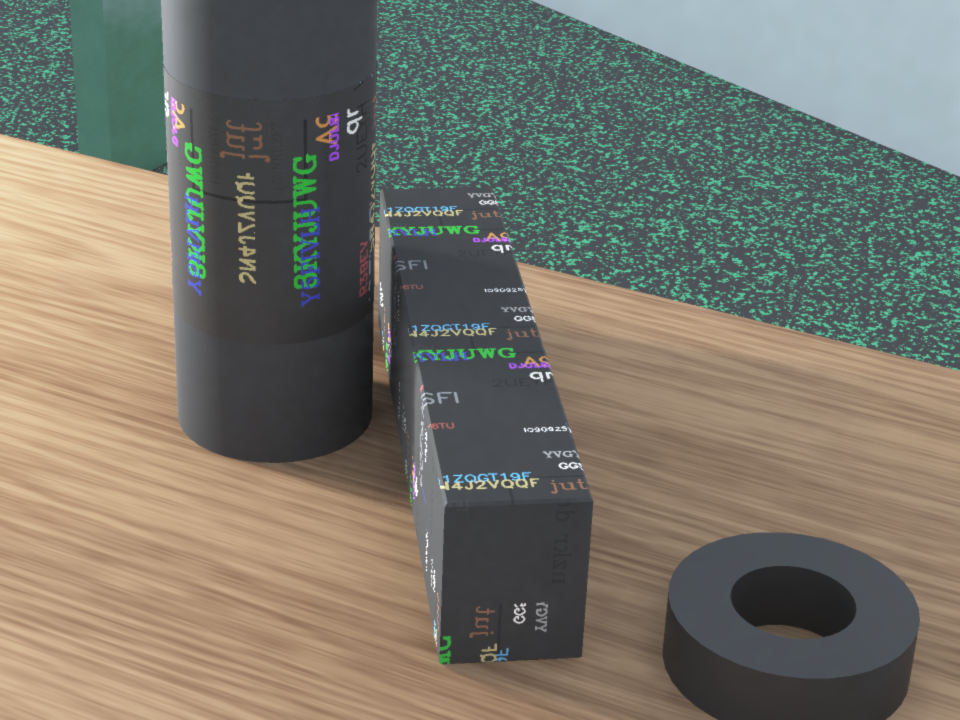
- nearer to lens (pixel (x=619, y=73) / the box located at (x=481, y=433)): the box located at (x=481, y=433)
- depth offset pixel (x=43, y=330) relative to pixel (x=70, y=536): 10.5 cm
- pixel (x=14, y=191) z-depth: 77.2 cm
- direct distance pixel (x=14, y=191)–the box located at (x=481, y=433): 30.9 cm
